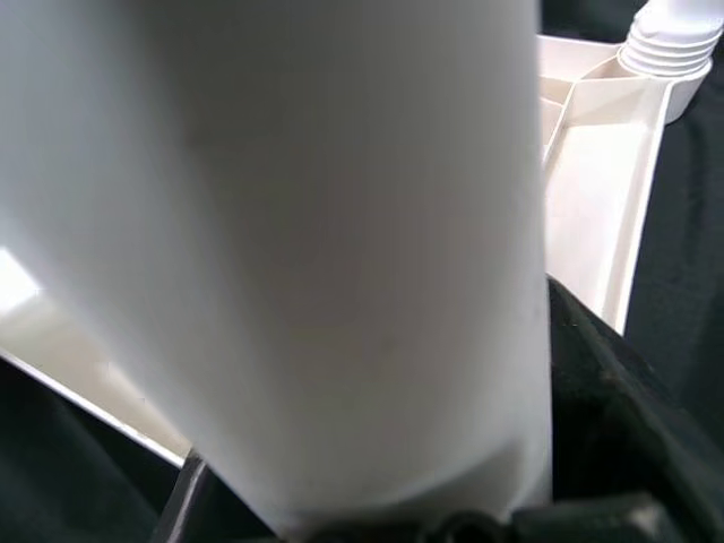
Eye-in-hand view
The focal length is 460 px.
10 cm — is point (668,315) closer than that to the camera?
No
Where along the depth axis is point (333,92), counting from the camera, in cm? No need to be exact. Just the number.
4
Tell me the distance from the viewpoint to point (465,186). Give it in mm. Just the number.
48
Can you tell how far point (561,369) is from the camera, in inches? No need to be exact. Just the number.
3
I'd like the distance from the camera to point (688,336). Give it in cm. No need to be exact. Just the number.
26
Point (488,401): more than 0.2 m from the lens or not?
No
